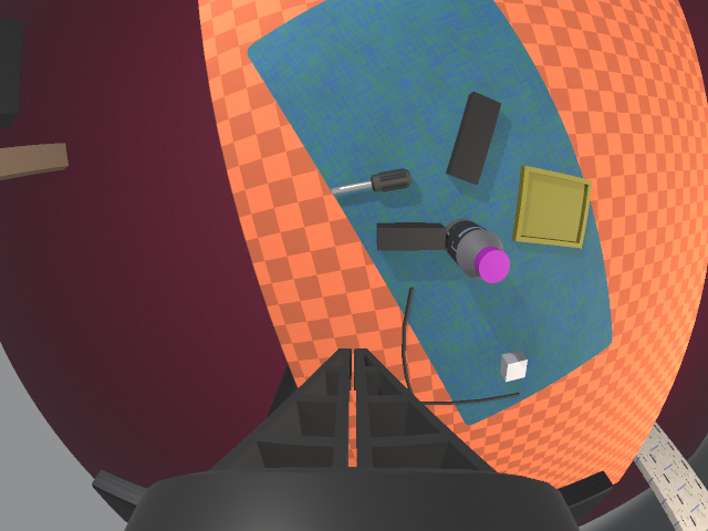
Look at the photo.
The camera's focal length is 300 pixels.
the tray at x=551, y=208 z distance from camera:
0.32 m.
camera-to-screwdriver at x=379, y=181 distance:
0.31 m.
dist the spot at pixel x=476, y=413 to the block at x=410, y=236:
0.33 m.
